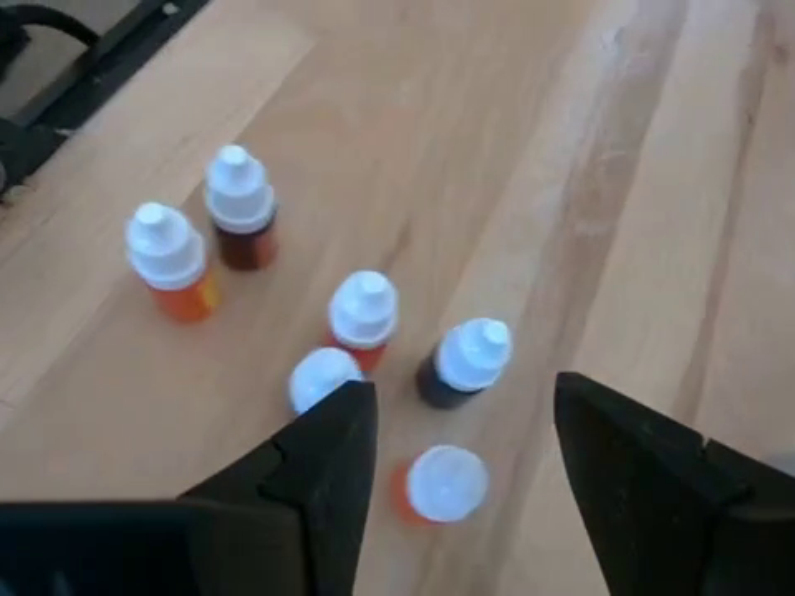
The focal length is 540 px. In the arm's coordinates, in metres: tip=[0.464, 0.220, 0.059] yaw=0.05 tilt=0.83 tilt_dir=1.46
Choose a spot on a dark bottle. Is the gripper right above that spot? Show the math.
Dark bottle: pixel (467, 360)
Going straight down, the gripper lands at: (417, 446)
Offset right in the picture: about 0.006 m
Offset up in the picture: about 0.015 m
Picture right, in the arm's axes = (cos(yaw), sin(yaw)) = (cos(0.05), sin(0.05)) = (0.999, 0.050)
Picture up, in the arm's axes = (-sin(yaw), cos(yaw)) = (-0.050, 0.999)
Move = offset right * picture right + offset up * picture up = 0.006 * (0.999, 0.050) + 0.015 * (-0.050, 0.999) = (0.005, 0.015) m
New position = tip + move = (0.464, 0.220) + (0.005, 0.015) = (0.469, 0.235) m
Length of the move = sqrt(0.005^2 + 0.015^2) = 0.016 m
Lined up (within 0.02 m)? 0.016 < 0.02, so yes
